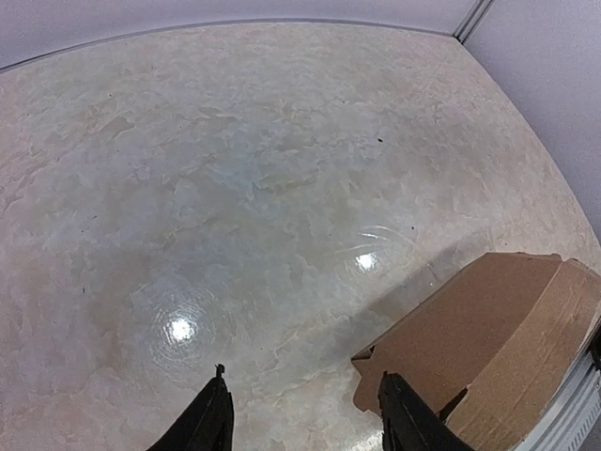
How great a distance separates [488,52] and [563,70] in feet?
0.736

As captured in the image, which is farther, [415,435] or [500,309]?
[500,309]

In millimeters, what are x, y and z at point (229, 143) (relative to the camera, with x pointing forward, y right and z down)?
(359, -80, -92)

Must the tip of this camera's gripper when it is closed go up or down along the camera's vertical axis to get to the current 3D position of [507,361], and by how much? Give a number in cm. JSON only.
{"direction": "down", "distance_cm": 3.7}

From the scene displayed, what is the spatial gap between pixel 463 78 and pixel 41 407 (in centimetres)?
83.0

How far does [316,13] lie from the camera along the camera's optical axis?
0.548 metres

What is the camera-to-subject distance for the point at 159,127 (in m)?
0.345

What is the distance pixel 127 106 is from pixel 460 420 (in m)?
0.441

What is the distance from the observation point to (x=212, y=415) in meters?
0.074

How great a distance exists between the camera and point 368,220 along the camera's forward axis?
1.180 ft

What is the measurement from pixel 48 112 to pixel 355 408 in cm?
48.0

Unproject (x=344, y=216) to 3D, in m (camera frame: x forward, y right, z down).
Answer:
(0.354, 0.046, -0.010)

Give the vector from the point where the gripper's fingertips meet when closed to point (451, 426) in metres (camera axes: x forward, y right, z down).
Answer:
(0.060, 0.085, 0.065)

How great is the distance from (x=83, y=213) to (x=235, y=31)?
367 millimetres

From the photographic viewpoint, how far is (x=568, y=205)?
512mm

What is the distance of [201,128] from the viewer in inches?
14.11

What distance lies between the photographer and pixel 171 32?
1.400 ft

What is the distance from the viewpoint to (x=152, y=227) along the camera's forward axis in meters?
0.293

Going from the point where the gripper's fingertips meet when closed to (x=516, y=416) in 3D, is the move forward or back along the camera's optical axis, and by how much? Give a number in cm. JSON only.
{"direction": "forward", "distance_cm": 4.8}

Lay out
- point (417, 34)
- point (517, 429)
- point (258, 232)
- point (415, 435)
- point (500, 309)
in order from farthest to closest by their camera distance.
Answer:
point (417, 34) > point (258, 232) > point (500, 309) > point (517, 429) > point (415, 435)

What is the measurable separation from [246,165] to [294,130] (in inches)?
3.25

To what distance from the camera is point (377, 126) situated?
0.435m

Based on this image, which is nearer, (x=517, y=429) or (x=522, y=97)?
(x=517, y=429)

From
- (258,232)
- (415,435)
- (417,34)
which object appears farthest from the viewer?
(417,34)

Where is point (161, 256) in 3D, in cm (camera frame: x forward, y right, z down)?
(28.4, -12.7, 2.8)

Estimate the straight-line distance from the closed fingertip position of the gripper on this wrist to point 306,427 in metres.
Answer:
0.197

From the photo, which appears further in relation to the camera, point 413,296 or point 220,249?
point 413,296
